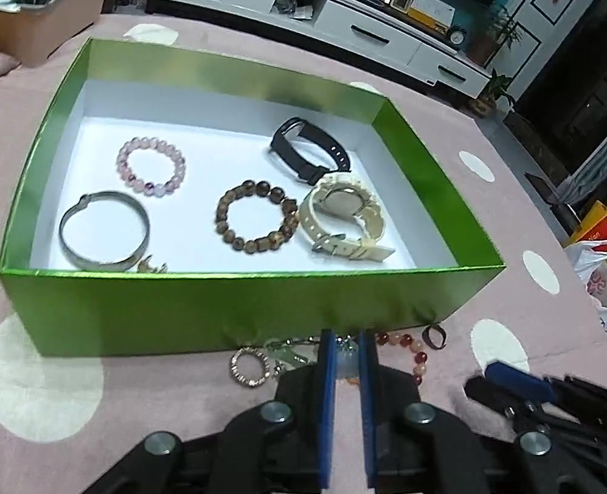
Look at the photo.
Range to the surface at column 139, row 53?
The camera is 23.5 cm from the surface at column 139, row 53.
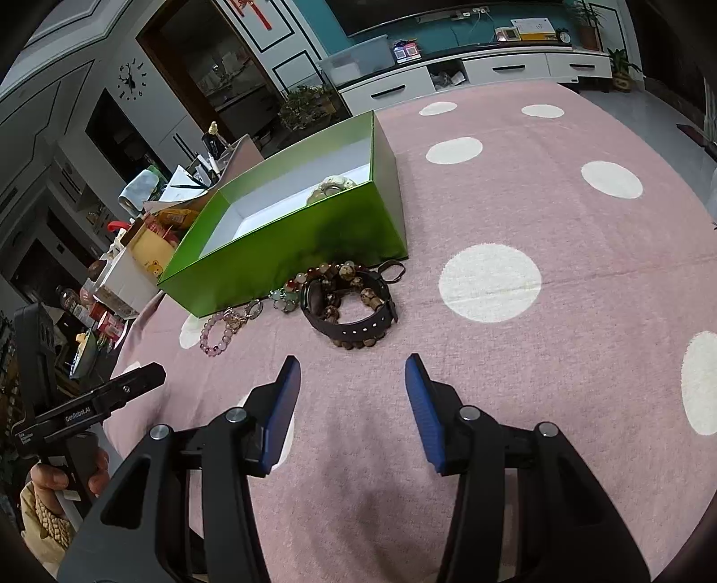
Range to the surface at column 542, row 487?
The camera is 4.4 cm from the surface at column 542, row 487.
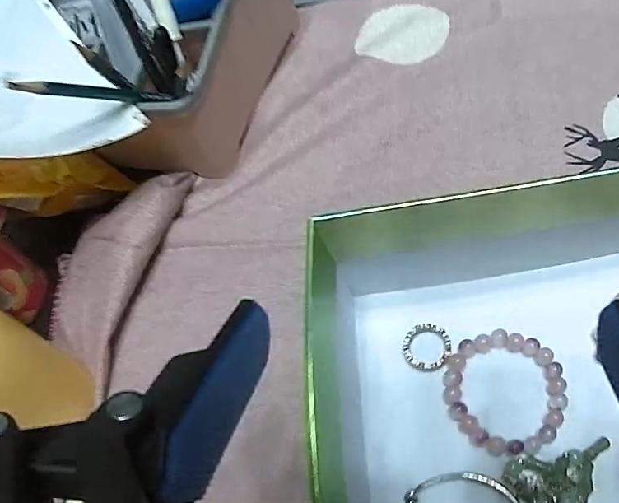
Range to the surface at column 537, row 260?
The camera is 21.8 cm from the surface at column 537, row 260.
